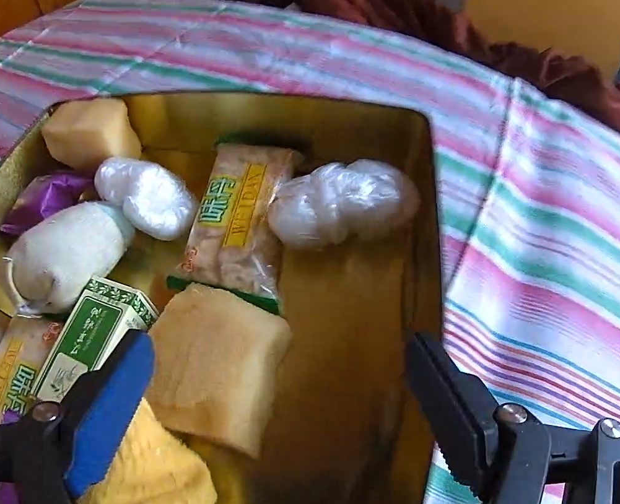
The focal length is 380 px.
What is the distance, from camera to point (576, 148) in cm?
28.4

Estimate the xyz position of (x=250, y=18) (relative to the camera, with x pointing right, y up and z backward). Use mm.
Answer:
(-72, 297, -415)

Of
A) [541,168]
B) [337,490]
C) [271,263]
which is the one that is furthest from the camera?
[541,168]

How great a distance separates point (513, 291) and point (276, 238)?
0.501 feet

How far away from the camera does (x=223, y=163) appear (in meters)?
0.232

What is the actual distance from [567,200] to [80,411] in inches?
12.83

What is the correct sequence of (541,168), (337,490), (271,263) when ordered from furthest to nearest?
(541,168), (271,263), (337,490)

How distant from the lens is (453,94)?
31.8cm

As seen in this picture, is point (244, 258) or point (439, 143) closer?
point (244, 258)

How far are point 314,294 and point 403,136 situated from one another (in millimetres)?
111

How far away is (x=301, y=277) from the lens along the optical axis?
0.719ft

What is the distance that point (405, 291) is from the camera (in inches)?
8.28

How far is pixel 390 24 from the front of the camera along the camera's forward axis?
1.505 feet

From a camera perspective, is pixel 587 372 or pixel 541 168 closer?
pixel 587 372

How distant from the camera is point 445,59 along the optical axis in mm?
353

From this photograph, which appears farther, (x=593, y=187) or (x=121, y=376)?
(x=593, y=187)

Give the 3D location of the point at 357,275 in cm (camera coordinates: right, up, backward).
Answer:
(2.7, -1.4, -21.9)

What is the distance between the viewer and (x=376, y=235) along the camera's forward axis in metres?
0.220

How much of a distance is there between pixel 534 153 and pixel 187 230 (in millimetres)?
283

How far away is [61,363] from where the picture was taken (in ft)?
0.490

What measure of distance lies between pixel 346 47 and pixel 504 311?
1.016 ft

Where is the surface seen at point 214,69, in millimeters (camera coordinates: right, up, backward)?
(-97, 187, -351)

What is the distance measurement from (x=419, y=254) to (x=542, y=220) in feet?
0.410
